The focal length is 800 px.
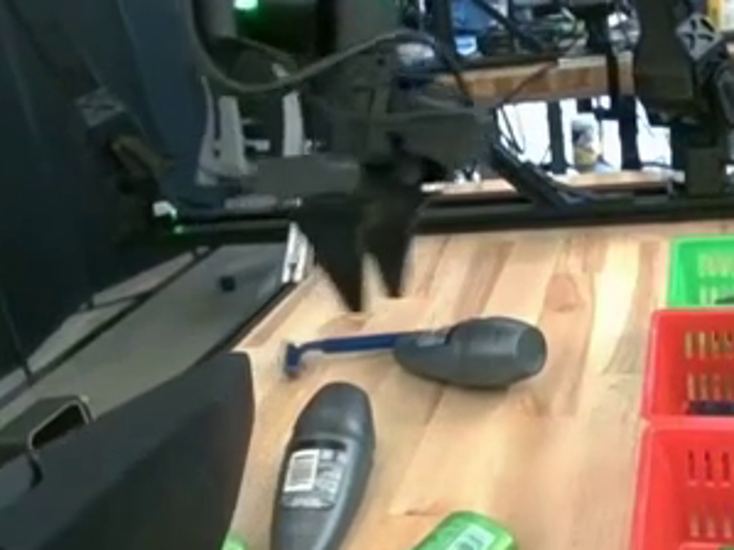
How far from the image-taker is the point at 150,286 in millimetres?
3507

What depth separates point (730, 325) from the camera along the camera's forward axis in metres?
0.420

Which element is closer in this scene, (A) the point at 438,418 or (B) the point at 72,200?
(A) the point at 438,418

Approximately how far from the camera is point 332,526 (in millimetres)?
385

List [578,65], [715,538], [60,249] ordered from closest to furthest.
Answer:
1. [715,538]
2. [578,65]
3. [60,249]

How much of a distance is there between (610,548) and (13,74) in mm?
3035

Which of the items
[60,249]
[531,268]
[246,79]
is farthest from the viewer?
[60,249]

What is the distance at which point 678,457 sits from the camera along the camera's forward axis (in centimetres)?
33.4

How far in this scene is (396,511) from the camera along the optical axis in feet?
1.347

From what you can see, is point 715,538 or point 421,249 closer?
point 715,538

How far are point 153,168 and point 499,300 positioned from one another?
1.498 ft

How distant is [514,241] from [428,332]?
0.255 meters

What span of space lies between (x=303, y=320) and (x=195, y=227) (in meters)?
0.317

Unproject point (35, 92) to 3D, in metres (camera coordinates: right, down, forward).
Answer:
(-1.204, -0.672, 3.053)

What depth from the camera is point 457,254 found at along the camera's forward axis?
749 mm

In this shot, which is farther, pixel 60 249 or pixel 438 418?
pixel 60 249

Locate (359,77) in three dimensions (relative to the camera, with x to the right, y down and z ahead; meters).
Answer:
(-0.003, -0.116, 0.470)

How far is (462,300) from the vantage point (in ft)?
2.104

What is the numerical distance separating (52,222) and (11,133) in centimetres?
35.7

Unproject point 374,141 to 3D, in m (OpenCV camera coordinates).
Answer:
(0.006, -0.078, 0.471)

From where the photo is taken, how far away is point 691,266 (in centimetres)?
52.8

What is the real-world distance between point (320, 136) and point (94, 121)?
1.584 ft

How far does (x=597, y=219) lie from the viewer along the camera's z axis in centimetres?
74.9
